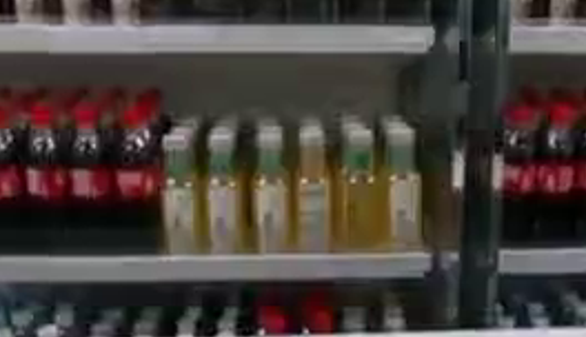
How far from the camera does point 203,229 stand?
47.21 inches

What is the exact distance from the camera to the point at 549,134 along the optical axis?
120.1cm

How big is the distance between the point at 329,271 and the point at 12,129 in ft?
1.807

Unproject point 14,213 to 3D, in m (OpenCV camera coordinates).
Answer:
(-0.441, 0.074, 1.187)

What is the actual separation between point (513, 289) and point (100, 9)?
2.969 feet

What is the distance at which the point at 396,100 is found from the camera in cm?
144.4

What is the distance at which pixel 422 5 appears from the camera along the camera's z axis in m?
1.186

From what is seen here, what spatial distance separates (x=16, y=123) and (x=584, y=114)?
0.929 m

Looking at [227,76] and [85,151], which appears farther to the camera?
[227,76]

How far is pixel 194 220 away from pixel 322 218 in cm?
20.7

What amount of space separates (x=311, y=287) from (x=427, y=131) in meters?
0.371

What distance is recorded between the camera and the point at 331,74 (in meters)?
1.444

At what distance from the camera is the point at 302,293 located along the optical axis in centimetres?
133.4

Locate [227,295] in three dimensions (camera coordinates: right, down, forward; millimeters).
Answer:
(-122, 243, 1383)

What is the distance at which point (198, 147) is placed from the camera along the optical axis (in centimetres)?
122.7

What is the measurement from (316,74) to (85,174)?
1.629 feet

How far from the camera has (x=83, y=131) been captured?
46.68 inches

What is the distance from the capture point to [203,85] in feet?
4.749

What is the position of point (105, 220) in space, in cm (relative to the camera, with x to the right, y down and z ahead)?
(-30.3, 8.7, 120.6)

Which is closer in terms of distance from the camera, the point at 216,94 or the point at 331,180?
the point at 331,180
